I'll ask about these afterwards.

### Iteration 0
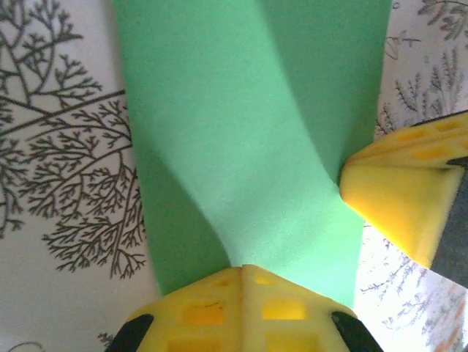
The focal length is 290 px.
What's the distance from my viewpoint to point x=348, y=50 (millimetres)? about 96 mm
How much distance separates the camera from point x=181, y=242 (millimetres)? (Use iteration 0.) about 78 mm

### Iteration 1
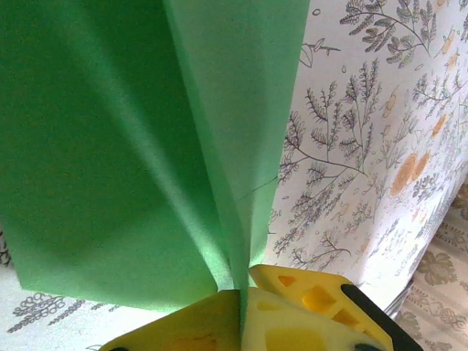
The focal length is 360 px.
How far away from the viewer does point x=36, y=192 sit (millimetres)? about 77 mm
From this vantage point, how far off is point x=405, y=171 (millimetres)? about 289 mm
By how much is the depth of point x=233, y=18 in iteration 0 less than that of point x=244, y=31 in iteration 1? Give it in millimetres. 32 mm
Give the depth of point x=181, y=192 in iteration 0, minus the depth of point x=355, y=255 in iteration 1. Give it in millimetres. -219 mm
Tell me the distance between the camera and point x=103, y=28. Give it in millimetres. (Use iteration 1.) about 73 mm
